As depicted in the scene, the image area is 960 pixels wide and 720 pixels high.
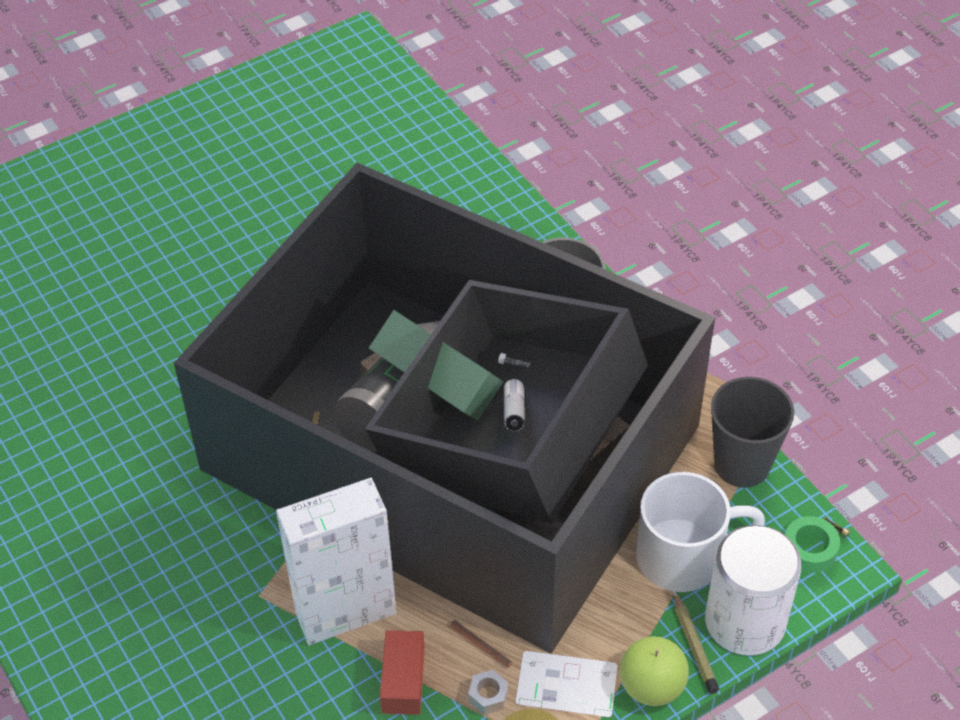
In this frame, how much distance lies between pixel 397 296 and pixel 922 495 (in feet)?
3.950

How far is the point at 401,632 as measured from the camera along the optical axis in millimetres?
1514

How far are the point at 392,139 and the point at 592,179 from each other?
119.8 centimetres

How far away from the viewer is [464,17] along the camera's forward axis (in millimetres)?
3402

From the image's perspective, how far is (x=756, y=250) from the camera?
2.996 m

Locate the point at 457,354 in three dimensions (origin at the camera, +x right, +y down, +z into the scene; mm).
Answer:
(-21, -5, 1564)

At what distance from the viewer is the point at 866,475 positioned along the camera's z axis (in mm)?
2691

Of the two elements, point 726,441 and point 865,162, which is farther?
point 865,162

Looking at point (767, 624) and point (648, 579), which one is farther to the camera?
point (648, 579)

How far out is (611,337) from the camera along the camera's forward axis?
1.493 meters

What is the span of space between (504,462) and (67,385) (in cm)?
54.6

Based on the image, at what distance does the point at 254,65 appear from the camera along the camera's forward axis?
2.040 m

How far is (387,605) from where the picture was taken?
154.4 cm

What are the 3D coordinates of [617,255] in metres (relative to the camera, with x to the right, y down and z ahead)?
(0.244, -0.186, 2.993)

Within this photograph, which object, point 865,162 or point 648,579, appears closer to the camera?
point 648,579

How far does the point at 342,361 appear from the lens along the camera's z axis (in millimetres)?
1746

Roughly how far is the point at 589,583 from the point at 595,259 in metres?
0.353

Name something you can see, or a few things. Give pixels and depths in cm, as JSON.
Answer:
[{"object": "pencil", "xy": [696, 646], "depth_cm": 152.6}, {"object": "cup", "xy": [749, 420], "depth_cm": 165.2}]
